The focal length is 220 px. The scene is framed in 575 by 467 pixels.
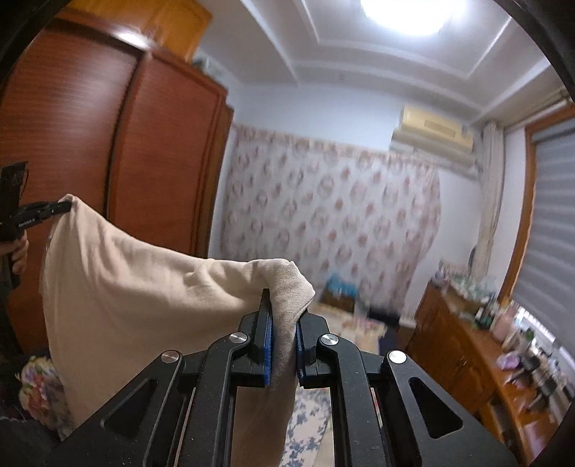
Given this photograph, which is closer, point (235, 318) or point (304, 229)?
point (235, 318)

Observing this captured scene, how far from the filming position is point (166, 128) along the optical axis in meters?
0.989

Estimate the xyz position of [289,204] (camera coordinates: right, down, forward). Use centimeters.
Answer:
(8.4, -35.1, 229.3)

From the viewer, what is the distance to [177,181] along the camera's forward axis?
1.227 m

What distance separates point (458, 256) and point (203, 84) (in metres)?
2.725

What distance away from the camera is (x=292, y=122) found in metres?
2.155

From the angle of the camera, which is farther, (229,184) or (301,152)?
(229,184)

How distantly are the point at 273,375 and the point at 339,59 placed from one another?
2259mm

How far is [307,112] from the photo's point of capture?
2.091 meters

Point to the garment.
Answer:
[144, 287]

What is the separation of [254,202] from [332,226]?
35.03 inches

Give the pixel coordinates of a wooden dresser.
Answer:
(474, 345)

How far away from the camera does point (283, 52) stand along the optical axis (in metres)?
1.516

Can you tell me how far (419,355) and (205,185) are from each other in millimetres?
2311

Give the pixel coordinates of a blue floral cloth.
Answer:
[309, 424]

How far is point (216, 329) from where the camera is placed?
117 mm

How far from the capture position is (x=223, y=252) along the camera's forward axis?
2.625 m

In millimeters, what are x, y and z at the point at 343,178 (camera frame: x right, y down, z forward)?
(617, -590, 2081)

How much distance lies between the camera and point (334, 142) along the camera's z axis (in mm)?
2044

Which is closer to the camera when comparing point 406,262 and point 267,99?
point 406,262
